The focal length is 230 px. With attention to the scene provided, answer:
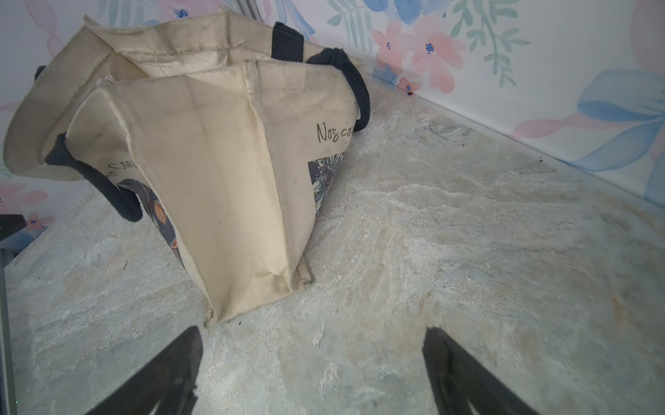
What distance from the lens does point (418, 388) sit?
0.761ft

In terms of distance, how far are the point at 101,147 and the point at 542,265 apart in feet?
1.46

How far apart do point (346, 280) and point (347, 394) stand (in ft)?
0.36

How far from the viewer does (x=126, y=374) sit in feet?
1.01

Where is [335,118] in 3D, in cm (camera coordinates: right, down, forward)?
(1.7, -10.4, 29.2)

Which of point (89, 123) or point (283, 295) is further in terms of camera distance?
point (283, 295)

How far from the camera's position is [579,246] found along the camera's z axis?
24.8 centimetres

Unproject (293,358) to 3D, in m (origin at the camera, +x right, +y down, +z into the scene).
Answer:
(-0.032, 0.164, 0.270)

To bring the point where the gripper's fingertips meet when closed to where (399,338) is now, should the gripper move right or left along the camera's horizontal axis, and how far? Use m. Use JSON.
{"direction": "right", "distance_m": 0.085}

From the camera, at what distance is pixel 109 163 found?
21.7cm

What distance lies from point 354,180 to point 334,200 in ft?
0.14

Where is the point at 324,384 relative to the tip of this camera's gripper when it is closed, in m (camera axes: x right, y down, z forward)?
(0.003, 0.129, 0.158)

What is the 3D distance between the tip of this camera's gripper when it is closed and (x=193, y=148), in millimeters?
186

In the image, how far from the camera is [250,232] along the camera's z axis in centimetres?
27.8

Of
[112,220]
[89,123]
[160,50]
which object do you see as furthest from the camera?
[112,220]

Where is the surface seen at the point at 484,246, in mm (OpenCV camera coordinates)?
(189, 42, 269)

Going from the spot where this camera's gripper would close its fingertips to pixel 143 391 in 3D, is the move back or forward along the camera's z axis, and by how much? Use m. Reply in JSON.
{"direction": "back", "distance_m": 0.031}

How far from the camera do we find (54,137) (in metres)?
0.20

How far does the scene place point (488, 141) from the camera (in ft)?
1.04

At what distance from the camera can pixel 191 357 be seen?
8.6 centimetres

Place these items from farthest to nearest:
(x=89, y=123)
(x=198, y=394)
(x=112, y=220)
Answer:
(x=112, y=220)
(x=198, y=394)
(x=89, y=123)

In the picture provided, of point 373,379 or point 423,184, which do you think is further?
point 423,184

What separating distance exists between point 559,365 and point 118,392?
1.070 feet

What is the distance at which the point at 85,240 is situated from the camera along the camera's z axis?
1.402 feet

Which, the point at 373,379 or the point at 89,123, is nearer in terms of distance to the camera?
the point at 89,123

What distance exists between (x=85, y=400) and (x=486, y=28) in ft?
2.19

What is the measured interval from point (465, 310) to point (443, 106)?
0.29 metres
